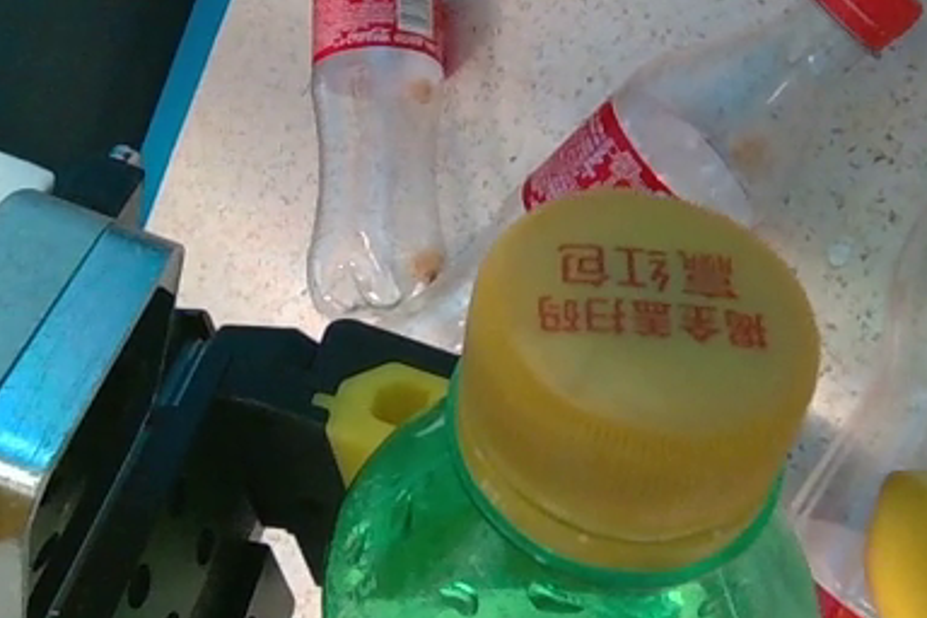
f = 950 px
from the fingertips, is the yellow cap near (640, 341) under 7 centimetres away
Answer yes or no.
Yes.
